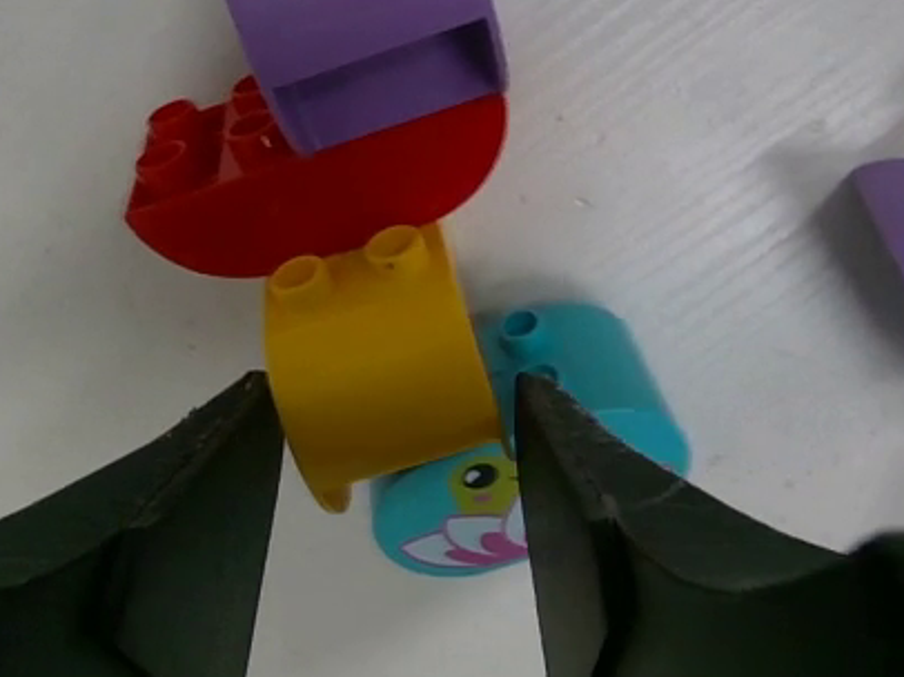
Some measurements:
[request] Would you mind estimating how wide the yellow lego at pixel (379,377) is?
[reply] 0.031 m
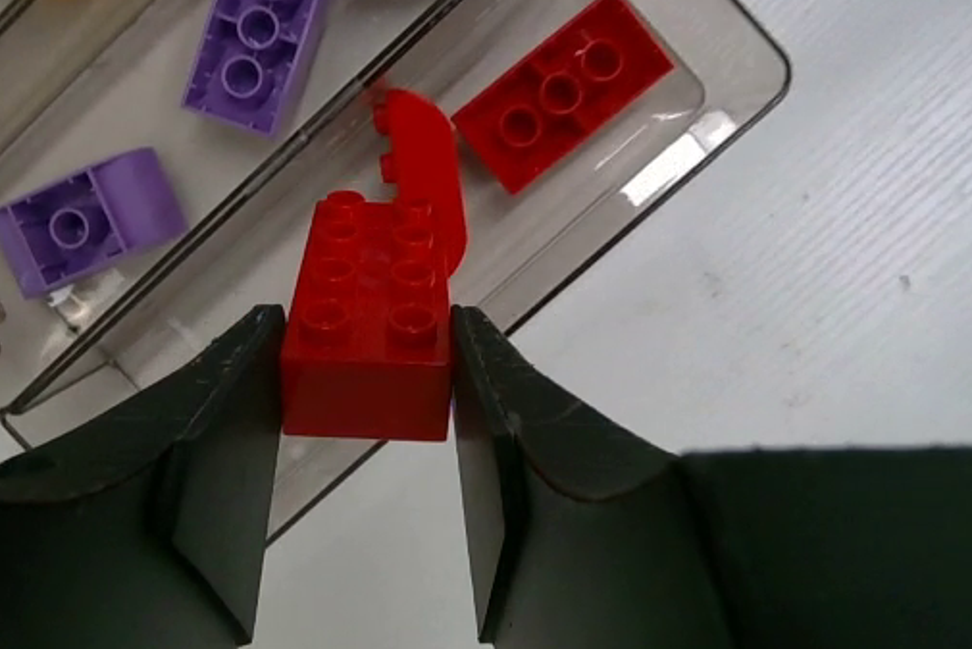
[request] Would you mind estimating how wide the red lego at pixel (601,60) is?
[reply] 0.031 m
